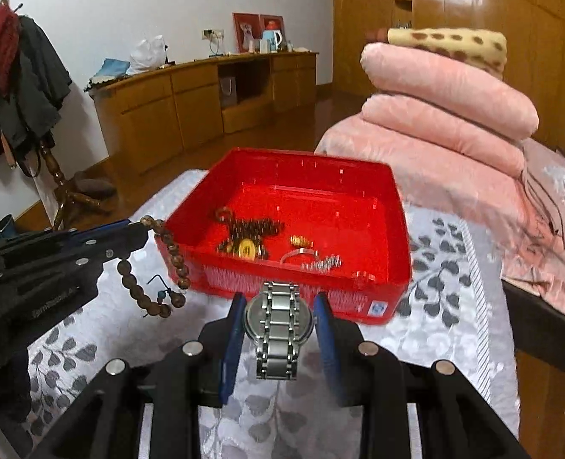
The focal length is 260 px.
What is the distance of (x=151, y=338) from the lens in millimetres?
222

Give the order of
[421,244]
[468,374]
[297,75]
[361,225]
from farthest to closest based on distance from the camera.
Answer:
[297,75]
[361,225]
[421,244]
[468,374]

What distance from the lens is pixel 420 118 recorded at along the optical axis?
0.710 meters

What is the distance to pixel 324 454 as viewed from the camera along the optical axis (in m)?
0.143

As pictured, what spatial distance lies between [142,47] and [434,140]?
1.625m

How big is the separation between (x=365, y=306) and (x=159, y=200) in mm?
362

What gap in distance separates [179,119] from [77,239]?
1637 mm

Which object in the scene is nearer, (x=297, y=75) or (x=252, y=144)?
(x=252, y=144)

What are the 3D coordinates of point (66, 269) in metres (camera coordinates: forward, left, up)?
(0.086, 0.097, -0.017)

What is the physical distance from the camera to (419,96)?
27.20 inches

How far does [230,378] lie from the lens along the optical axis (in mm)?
72

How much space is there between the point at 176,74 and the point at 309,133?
3.608 feet

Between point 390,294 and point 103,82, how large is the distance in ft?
5.440

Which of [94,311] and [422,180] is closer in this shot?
[94,311]

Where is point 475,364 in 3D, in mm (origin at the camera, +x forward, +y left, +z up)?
(182, -195, -134)

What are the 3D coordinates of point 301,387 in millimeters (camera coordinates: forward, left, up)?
(191, -16, -133)

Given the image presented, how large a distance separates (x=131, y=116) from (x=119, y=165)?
0.419 m

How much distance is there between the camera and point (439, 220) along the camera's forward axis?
1.161ft

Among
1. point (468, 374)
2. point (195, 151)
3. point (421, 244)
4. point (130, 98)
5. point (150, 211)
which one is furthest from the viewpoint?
point (195, 151)

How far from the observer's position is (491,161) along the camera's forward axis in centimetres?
63.1

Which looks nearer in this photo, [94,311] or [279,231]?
[94,311]

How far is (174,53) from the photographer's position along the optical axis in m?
1.601

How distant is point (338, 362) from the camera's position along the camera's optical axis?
7.3cm
